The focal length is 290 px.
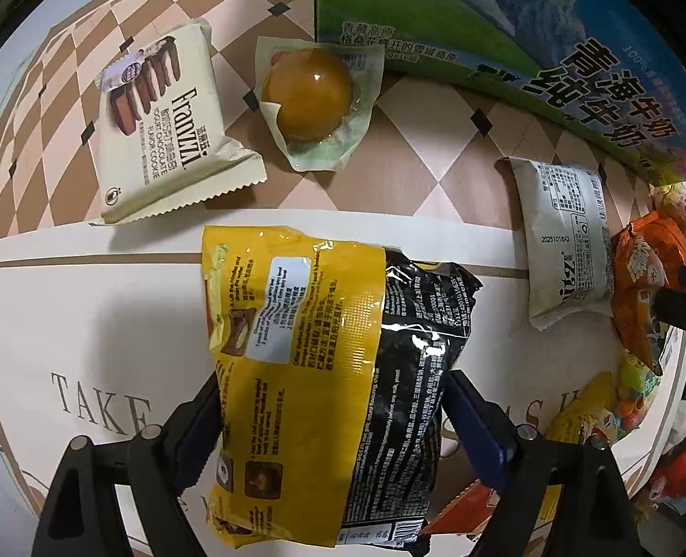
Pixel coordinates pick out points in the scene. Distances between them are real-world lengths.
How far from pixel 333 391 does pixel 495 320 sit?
10.0 cm

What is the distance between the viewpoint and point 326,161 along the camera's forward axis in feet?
0.42

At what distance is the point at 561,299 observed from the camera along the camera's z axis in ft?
0.42

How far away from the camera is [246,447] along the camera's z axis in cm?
7.8

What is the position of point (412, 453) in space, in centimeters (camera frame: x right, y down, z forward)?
(2.4, 5.9, 8.2)

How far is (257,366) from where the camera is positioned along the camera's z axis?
8.4 cm

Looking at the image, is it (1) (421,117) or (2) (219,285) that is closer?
(2) (219,285)

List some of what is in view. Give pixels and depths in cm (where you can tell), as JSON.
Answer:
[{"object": "Franzzi cookie pack", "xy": [161, 124], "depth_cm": 9.6}, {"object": "wrapped orange pastry", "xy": [310, 97]}, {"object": "tablecloth", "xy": [76, 326]}, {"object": "blue-green milk carton box", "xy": [567, 59]}, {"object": "white pack", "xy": [562, 236]}]

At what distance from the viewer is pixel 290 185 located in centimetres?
12.8

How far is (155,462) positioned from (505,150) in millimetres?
207

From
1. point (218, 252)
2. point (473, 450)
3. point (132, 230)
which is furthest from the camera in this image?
point (132, 230)

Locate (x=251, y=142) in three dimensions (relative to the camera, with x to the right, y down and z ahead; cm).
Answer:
(-4.5, -6.8, 12.7)

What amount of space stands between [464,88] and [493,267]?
11.1 centimetres

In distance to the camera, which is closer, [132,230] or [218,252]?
[218,252]

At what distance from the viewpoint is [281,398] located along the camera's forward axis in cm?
8.1

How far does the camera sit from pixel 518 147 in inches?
5.41

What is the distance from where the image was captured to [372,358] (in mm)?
83

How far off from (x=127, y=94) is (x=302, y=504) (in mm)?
194
